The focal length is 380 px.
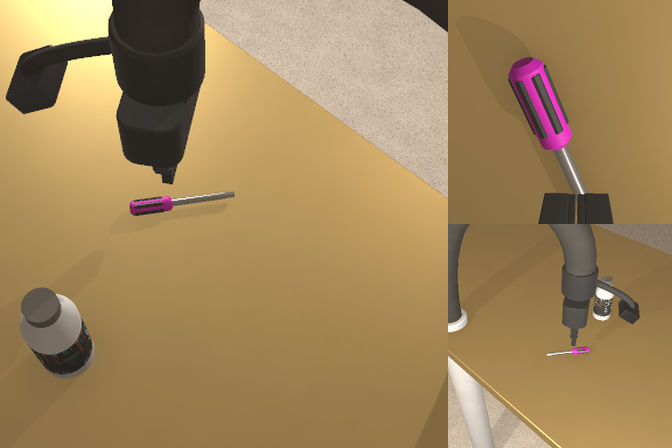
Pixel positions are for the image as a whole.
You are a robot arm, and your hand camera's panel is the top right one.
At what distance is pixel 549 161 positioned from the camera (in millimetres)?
200

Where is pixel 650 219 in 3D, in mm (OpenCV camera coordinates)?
(52, 63, 217)

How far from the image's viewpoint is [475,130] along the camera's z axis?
0.634 feet

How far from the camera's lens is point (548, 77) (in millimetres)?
165

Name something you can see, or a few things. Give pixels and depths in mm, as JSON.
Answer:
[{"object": "screwdriver", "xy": [545, 114], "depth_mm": 167}]

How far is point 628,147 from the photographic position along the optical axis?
0.632 feet

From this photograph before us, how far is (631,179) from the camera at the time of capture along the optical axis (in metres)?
0.203

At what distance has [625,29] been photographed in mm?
161

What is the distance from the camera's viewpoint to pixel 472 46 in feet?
0.558

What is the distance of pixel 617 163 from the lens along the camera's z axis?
19.8 centimetres
